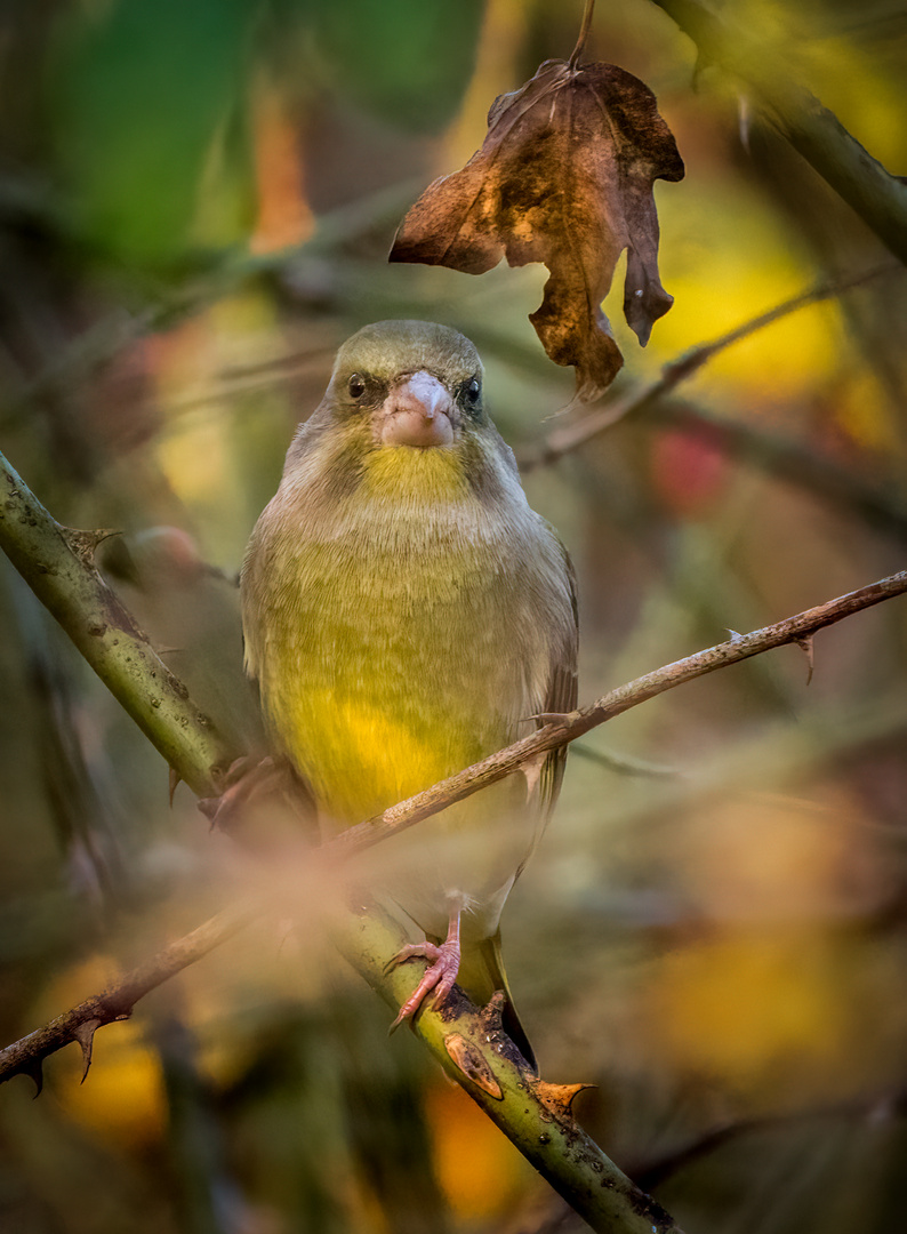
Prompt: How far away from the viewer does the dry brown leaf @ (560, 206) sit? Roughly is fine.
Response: That's 25 centimetres.

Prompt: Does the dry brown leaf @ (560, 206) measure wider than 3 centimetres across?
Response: yes

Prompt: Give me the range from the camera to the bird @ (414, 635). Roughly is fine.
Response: The bird @ (414, 635) sits about 26 centimetres away.

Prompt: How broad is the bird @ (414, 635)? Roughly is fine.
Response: Something like 6 centimetres.

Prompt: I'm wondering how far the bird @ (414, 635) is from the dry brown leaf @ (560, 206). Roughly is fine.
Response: About 8 centimetres.

